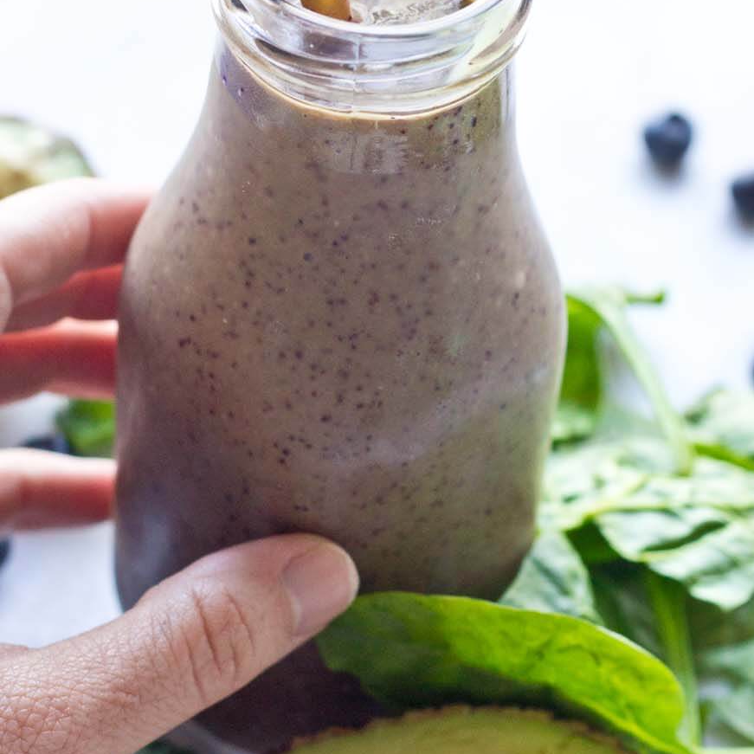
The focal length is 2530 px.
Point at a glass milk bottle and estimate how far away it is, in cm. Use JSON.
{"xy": [344, 275], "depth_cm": 36.6}
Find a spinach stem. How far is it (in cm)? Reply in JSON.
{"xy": [647, 379], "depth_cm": 50.8}
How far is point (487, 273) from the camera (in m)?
0.38
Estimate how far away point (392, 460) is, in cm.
38.6
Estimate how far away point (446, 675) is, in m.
0.42
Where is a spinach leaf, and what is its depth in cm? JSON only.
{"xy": [505, 662], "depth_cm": 41.6}
